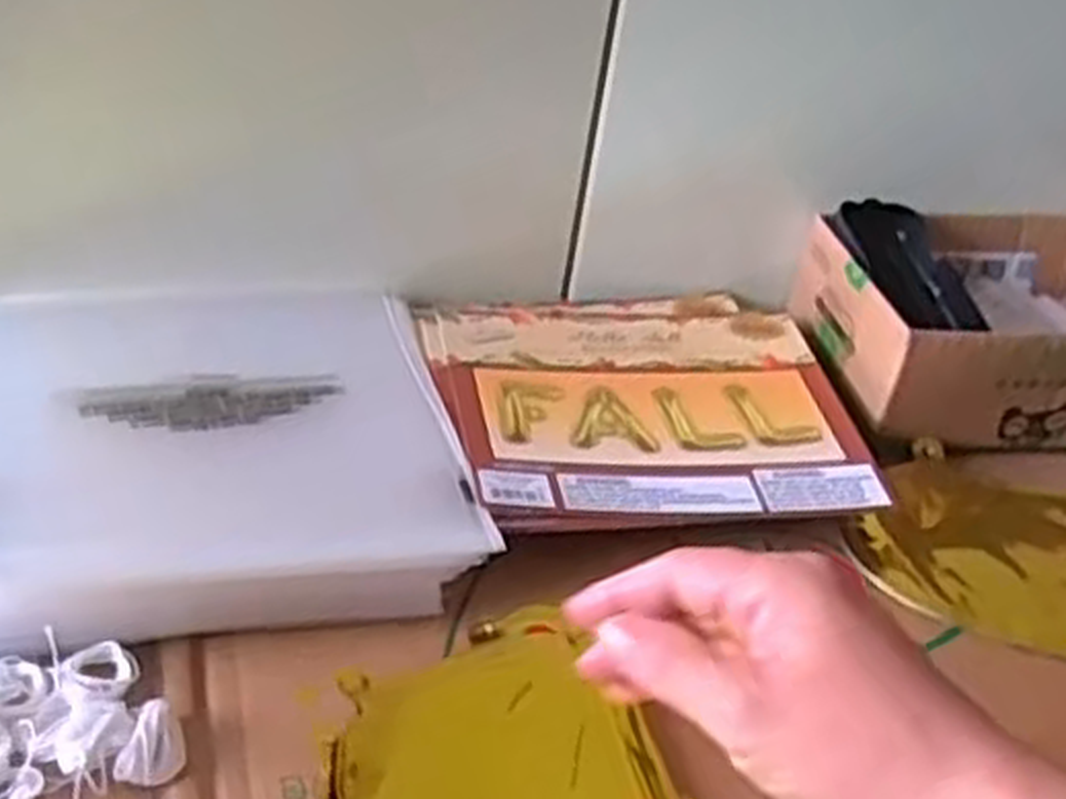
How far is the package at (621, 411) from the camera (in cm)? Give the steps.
Endpoints: (412, 311), (888, 502)
Real size ≈ 25.3 cm
Apparent size = √((888 − 412)² + (502 − 311)²) = 513 px
Focal length ≈ 1240 px
Distance from the camera = focal length × real size ÷ apparent size = 1240 × 25.3 ÷ 513 = 61.2 cm
